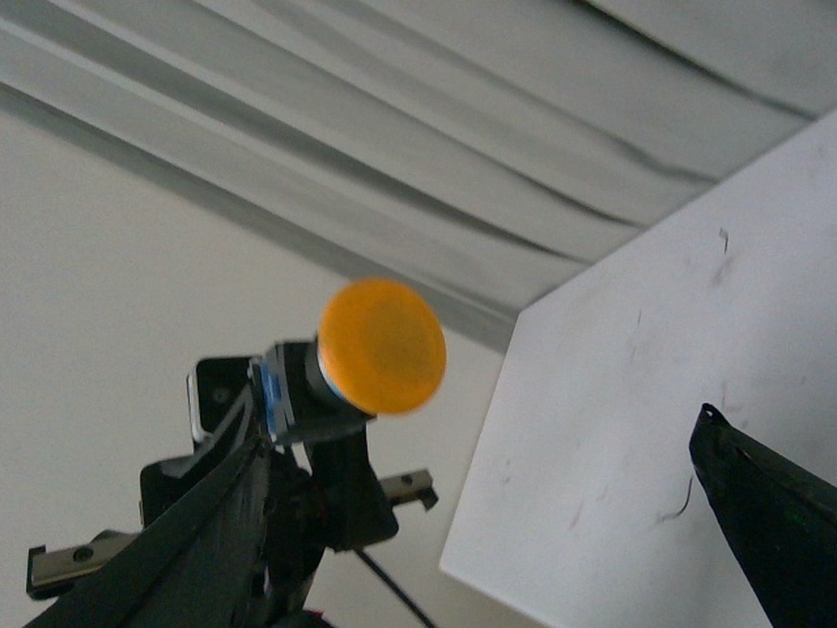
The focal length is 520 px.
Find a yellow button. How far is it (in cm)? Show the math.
Pixel: (379, 336)
Edge pixels: (378, 278), (385, 413)
Size in the image = √((385 − 378)² + (413 − 278)²) = 135 px
Real size ≈ 3.8 cm
Distance from the camera = focal length × real size ÷ size in the image = 520 × 3.8 ÷ 135 = 14.6 cm
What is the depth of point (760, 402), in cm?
39.4
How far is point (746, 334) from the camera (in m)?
0.436
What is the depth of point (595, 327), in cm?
68.3
